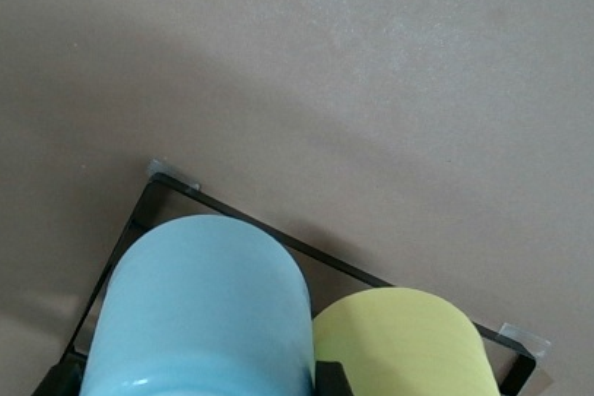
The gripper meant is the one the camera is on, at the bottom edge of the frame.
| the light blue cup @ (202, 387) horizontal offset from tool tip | 0.004 m to the right. |
